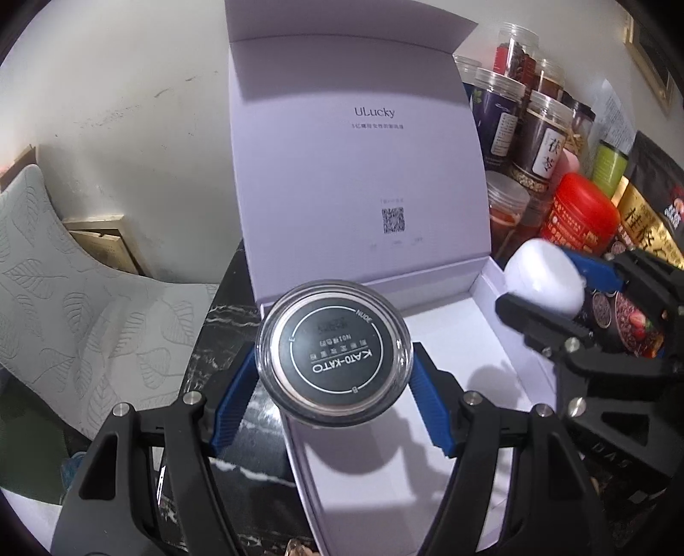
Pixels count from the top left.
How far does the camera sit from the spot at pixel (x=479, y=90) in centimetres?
19.2

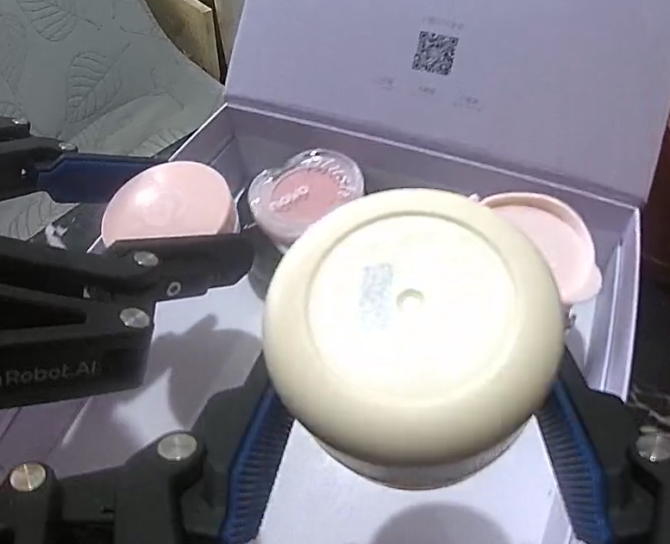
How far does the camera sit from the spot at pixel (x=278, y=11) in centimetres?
25.1

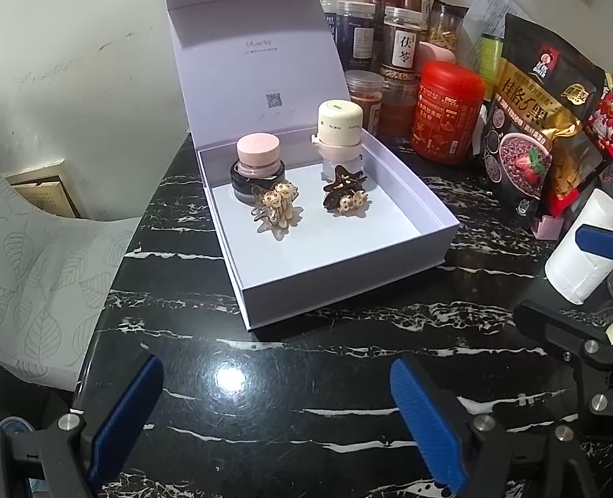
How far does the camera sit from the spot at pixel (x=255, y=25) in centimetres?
35.2

